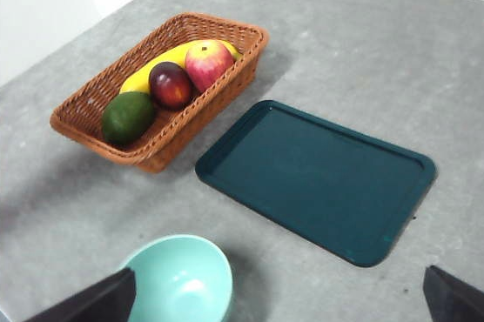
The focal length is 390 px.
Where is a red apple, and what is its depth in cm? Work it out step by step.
Location: (209, 63)
Opposite edges: (190, 77), (224, 43)
Apparent span = sqrt((224 - 190)**2 + (77 - 43)**2) = 48 px
True span ~ 6.5 cm
Depth = focal length * true span / apparent span = 390 * 6.5 / 48 = 52.8 cm
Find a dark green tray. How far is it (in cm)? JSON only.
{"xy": [318, 180], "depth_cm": 47.1}
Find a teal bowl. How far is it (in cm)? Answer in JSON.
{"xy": [178, 298], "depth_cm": 40.1}
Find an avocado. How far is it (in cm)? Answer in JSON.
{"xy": [127, 117], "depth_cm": 51.6}
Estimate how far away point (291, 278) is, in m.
0.404
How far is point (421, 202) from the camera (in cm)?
43.6
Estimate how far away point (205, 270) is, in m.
0.401
